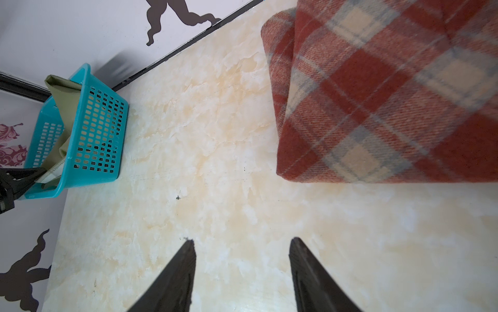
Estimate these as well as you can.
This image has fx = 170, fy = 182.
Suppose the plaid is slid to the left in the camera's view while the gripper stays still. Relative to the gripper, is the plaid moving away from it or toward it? toward it
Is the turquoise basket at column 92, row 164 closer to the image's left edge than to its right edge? yes
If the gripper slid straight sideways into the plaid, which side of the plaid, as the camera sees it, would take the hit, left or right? left
